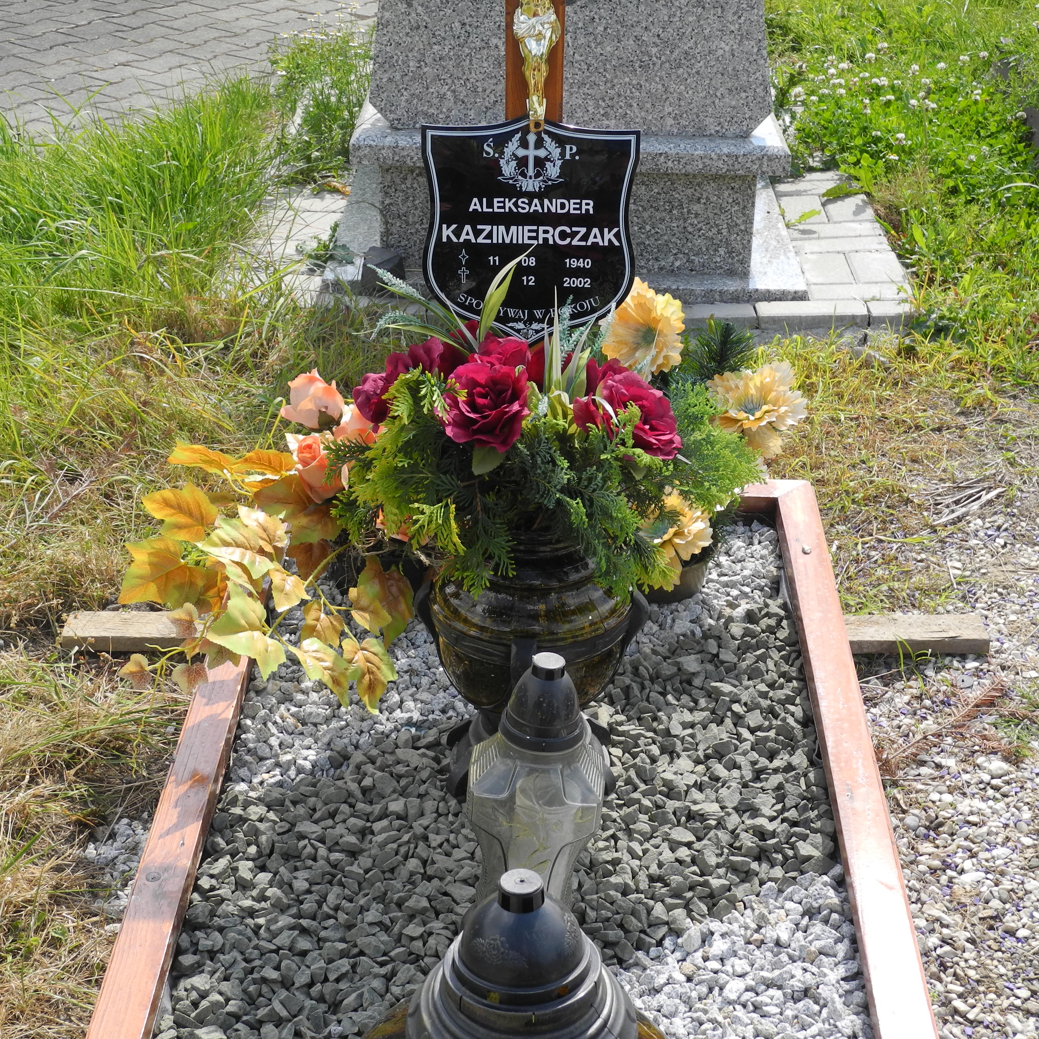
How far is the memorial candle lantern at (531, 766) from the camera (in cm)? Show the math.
Edge pixels: (563, 658), (542, 883)
True size ≈ 21.5 cm
Size in pixels = √((563 - 542)² + (883 - 658)²) = 226 px
Focal length ≈ 2000 px
Depth = focal length × true size / size in pixels = 2000 × 21.5 / 226 = 190.3 cm
